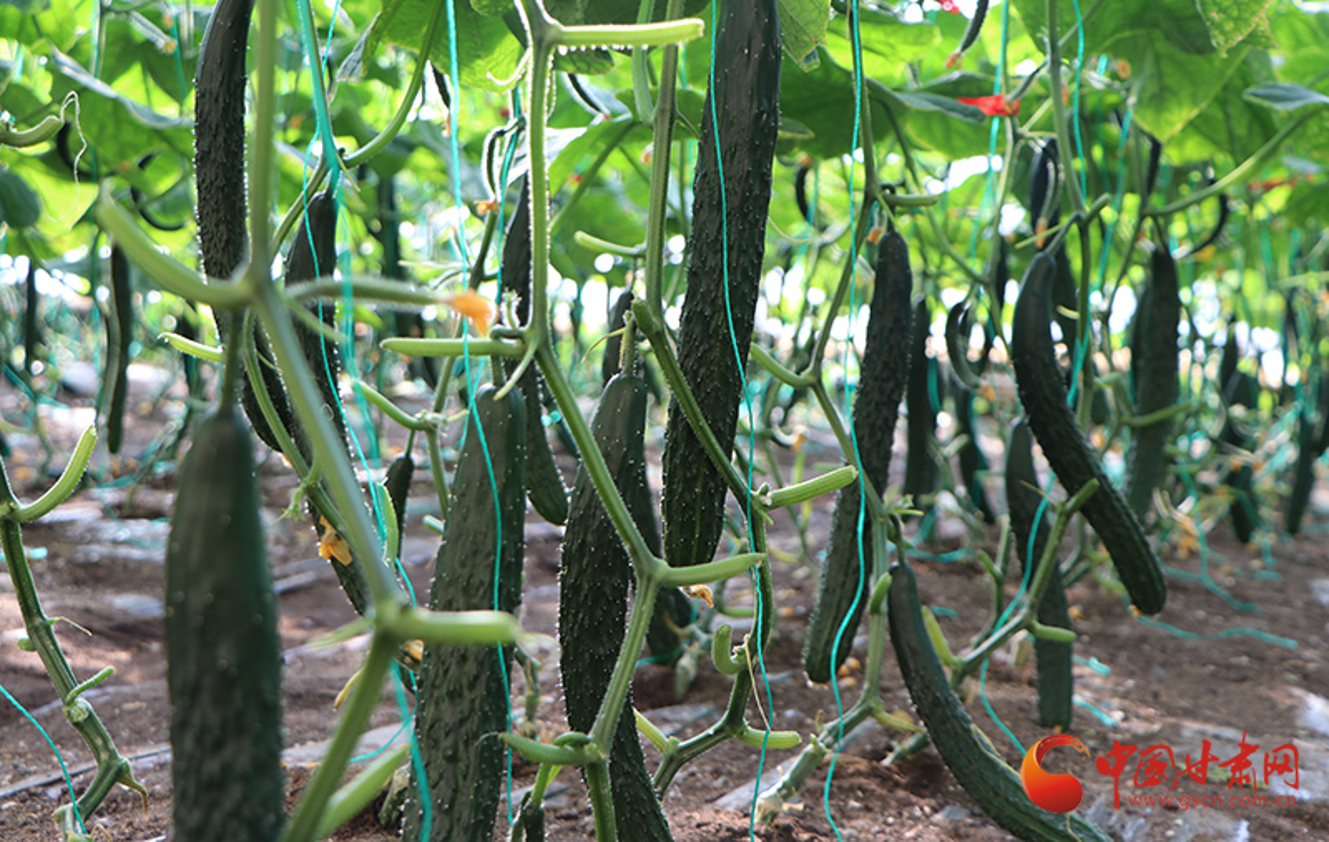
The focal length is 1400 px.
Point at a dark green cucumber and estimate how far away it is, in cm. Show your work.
Position in the image: (872, 464)
Edges: (823, 680), (902, 238)
Span in the image = sqrt((902 - 823)^2 + (680 - 238)^2) = 449 px
True span: about 30.3 cm
Distance from the camera = focal length * true span / span in the image = 1400 * 30.3 / 449 = 94.5 cm
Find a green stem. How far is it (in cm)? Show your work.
Position in the image: (686, 397)
Edges: (635, 303), (741, 499)
Span in the image = sqrt((741 - 635)^2 + (499 - 303)^2) = 223 px
True span: about 11.0 cm
Distance from the camera = focal length * true span / span in the image = 1400 * 11.0 / 223 = 69.1 cm
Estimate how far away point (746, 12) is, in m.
0.727
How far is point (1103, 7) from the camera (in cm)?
119.0
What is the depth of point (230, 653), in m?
0.502
